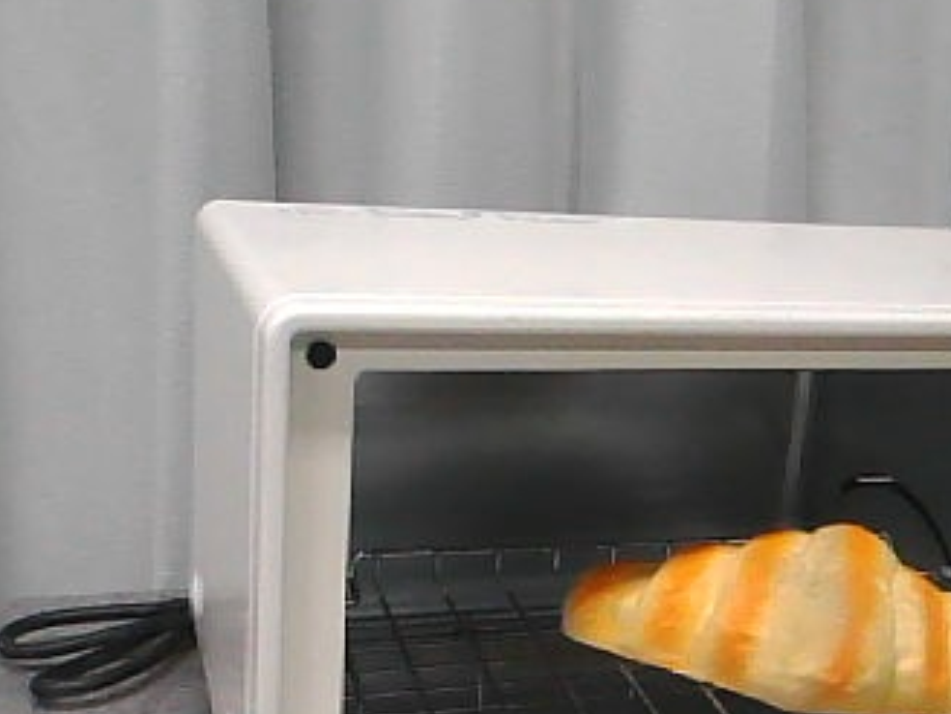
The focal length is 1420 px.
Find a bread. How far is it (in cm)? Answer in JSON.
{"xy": [807, 622], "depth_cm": 44.0}
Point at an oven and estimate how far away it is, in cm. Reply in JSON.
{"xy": [465, 410], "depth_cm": 59.2}
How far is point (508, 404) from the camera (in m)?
0.600
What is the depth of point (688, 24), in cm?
70.2
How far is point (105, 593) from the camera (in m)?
0.704
